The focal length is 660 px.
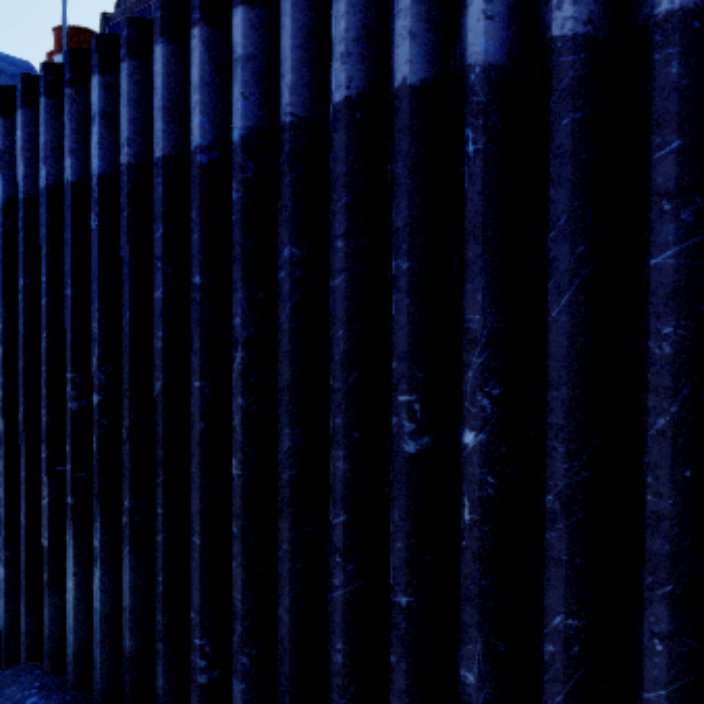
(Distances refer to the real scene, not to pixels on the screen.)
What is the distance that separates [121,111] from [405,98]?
312 centimetres

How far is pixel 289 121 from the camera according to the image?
14.9 ft

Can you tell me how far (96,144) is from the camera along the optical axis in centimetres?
623

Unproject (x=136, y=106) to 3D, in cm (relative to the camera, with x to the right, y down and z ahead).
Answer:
(-178, -207, 588)

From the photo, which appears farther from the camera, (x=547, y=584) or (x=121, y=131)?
(x=121, y=131)

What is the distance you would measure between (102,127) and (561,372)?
16.0ft

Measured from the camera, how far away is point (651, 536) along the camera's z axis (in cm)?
291

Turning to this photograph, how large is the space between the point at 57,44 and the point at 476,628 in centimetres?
794

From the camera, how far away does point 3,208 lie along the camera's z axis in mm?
7581

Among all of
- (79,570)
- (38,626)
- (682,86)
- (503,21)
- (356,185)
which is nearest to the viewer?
(682,86)

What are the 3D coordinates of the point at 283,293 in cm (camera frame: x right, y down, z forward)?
(-43, -39, 458)

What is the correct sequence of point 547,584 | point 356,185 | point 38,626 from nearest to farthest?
point 547,584 → point 356,185 → point 38,626

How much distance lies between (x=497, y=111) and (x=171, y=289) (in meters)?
3.11

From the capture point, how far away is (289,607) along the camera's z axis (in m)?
4.56

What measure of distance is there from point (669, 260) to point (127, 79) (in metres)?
4.85

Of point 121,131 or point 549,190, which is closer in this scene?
point 549,190

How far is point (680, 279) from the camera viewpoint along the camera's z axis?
2.85 meters

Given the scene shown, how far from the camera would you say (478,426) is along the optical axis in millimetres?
3538

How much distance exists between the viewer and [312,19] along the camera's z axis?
4.52 metres

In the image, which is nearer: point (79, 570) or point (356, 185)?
point (356, 185)

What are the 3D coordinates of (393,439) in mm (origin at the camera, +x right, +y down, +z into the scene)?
(271, 522, 3937)

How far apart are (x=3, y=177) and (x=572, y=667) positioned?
289 inches

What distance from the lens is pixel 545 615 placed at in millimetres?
3271
